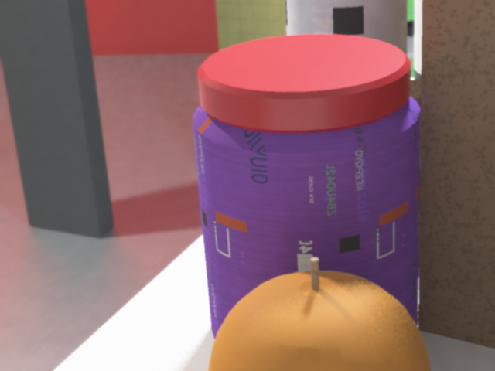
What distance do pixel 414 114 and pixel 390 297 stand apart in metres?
0.077

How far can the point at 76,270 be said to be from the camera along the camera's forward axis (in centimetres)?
212.9

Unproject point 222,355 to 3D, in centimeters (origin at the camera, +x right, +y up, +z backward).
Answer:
(-0.8, -5.3, -29.6)

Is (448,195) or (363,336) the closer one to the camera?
(363,336)

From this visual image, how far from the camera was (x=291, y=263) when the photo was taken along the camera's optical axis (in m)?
0.339

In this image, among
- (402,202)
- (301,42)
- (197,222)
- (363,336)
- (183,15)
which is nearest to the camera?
(363,336)

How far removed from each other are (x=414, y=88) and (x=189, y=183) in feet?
6.808

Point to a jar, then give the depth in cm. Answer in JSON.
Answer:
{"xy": [308, 165], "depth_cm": 32.3}

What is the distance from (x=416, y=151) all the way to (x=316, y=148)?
0.047 m

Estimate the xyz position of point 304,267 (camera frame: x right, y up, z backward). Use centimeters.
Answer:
(2.0, -2.9, -33.9)

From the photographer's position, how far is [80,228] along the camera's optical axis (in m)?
2.281

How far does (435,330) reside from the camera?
1.276ft

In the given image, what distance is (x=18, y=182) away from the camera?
261.9cm

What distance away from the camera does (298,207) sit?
33.0 centimetres

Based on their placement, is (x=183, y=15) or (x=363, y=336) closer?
(x=363, y=336)

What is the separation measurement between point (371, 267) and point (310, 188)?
0.134ft

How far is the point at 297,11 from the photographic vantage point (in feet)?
1.673

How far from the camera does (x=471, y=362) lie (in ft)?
1.213
